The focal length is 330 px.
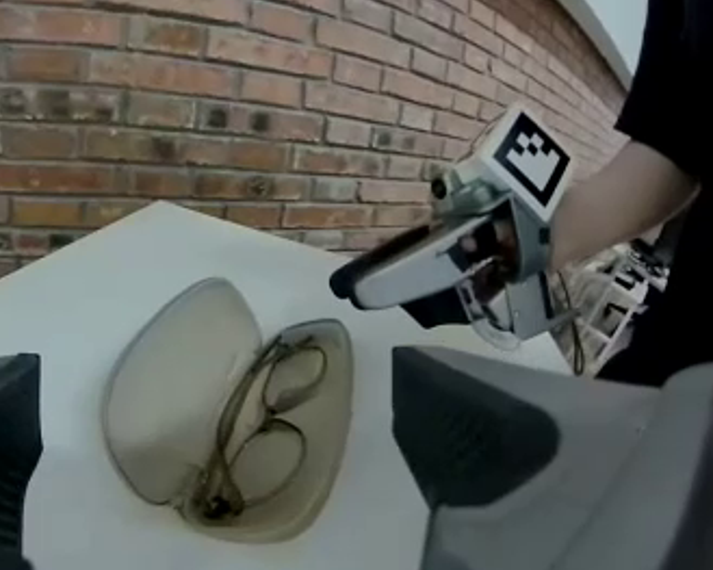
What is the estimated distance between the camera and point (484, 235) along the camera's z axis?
229 mm

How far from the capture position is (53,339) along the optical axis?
0.187m

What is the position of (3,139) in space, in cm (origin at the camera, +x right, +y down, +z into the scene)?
(-47.6, -18.1, 24.2)

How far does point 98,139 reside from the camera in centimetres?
33.6

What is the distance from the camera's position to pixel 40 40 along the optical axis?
20.7cm

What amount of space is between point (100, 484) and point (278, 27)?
59.7cm

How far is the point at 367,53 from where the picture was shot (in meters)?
0.539

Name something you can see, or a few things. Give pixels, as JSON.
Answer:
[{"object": "case", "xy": [178, 389]}]

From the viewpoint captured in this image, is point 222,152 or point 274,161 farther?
point 274,161

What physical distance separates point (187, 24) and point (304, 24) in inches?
7.98

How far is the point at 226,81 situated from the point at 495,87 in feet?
2.470

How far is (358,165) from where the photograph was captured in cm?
66.6

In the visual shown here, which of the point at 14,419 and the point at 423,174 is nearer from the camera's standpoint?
the point at 14,419

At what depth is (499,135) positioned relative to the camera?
216 mm

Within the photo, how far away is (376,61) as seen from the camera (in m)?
0.560

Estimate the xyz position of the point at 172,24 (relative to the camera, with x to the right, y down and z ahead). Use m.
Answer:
(-0.234, -0.366, 0.313)

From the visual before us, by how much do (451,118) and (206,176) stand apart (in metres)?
0.612

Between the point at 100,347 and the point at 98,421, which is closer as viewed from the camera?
the point at 98,421
